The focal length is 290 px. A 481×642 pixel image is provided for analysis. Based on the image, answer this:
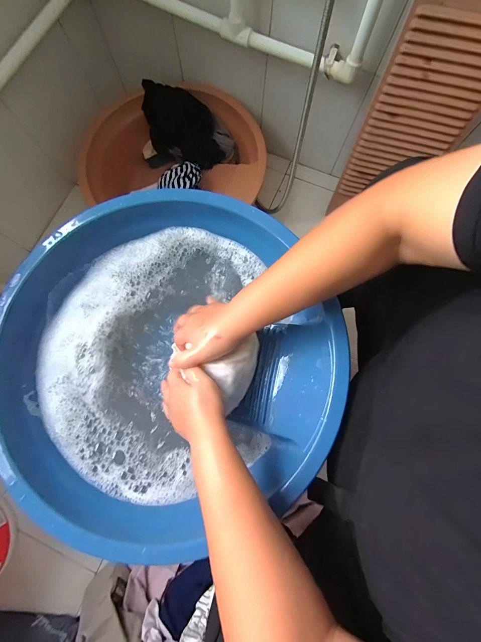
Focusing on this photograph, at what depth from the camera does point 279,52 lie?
64.0 cm

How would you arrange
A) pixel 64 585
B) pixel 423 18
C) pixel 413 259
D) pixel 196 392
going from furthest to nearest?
pixel 64 585 > pixel 423 18 > pixel 196 392 > pixel 413 259

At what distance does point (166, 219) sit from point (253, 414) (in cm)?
33.5

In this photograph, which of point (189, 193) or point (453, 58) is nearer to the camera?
point (189, 193)

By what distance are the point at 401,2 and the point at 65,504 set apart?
3.212 ft

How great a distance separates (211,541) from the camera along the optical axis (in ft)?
0.88

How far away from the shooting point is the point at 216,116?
2.801 feet

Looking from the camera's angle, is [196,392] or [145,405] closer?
[196,392]

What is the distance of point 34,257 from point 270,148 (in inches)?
32.24

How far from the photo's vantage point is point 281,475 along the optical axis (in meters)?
0.37

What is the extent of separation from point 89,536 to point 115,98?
1.13 m

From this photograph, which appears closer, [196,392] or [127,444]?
[196,392]

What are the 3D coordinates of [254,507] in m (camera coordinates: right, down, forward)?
(0.014, 0.179, 0.279)

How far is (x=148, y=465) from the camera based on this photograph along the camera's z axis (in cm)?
42.2

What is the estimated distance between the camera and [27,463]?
38.3 centimetres

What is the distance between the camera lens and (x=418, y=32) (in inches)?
18.89

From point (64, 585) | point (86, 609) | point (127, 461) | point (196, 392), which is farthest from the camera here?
point (64, 585)

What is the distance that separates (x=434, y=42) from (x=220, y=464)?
72.4cm

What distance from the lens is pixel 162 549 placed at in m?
0.35

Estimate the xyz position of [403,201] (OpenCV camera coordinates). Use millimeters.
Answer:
(142, -104, 254)

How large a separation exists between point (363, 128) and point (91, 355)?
71.2cm

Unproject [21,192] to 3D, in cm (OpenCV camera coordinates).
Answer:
(-59.7, -35.2, 79.7)

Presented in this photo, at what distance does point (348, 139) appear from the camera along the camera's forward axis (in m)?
0.84
